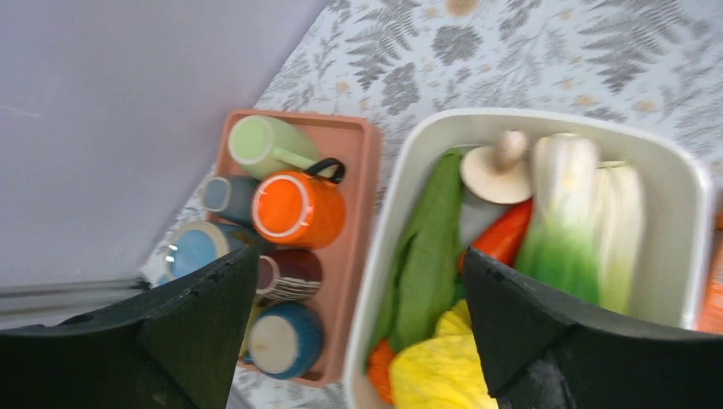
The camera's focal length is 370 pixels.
[request] Could you work out how far sideways the hand needs to shift to line up with the orange mug? (Unit: m)
[reply] Left: 0.070 metres.
[request] Hey, is the blue cup at (227,191) within 0.5 metres of your fingertips right now?
[reply] Yes.
[request] How far do I shift left or right to line up with the pink tray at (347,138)? (Unit: m)
[reply] Left: 0.019 metres.
[request] Is the orange mug still farther away than 0.09 metres along the line the tool tip is pointing?
[reply] Yes.
[request] Does the TCP fall short of the pink tray after 0.54 metres along its heading?
[reply] No.
